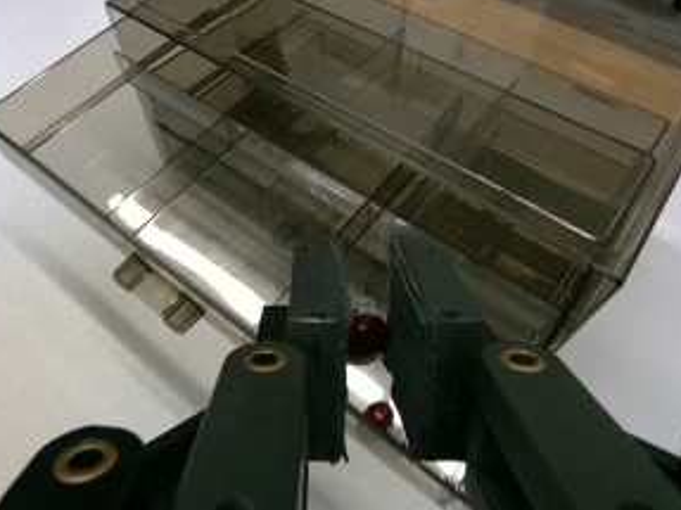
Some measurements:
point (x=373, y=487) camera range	214 mm.
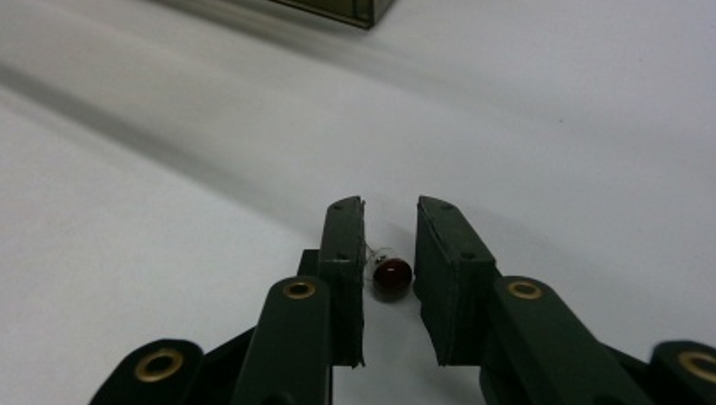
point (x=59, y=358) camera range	108 mm.
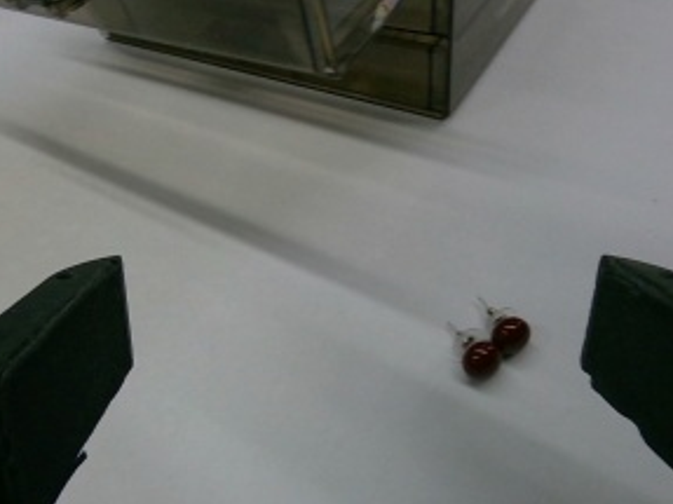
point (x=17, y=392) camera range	59 mm.
